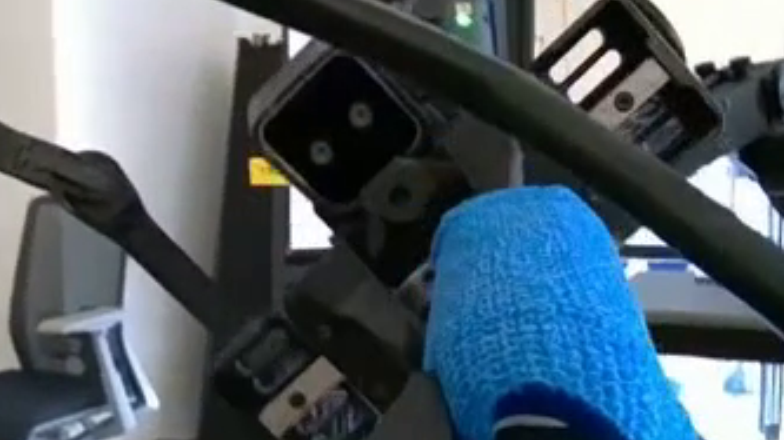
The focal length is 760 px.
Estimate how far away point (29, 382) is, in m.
2.31
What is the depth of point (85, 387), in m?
2.28
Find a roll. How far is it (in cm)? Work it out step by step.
Position in the image: (537, 330)
Edges: (442, 390), (655, 349)
Apparent size = √((655 - 442)² + (390 - 349)²) = 217 px
Actual size ≈ 2.7 cm
Depth = focal length · actual size / apparent size = 760 · 2.7 / 217 = 9.5 cm
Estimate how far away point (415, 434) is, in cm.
8.4
